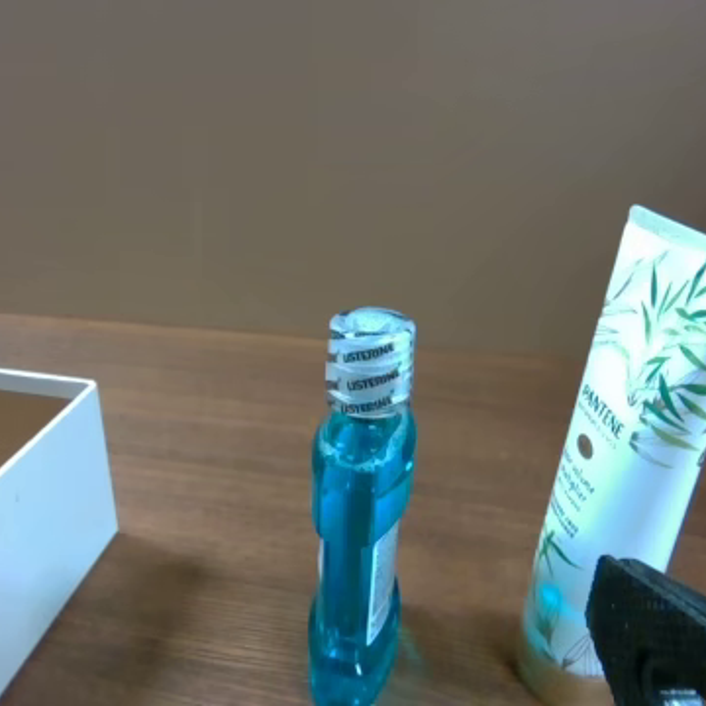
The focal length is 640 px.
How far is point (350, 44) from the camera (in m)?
0.51
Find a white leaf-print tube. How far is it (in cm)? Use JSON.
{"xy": [646, 442], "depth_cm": 21.1}
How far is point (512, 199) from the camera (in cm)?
54.5
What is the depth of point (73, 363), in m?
0.58
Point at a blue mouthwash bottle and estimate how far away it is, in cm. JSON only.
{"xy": [357, 514], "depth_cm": 22.3}
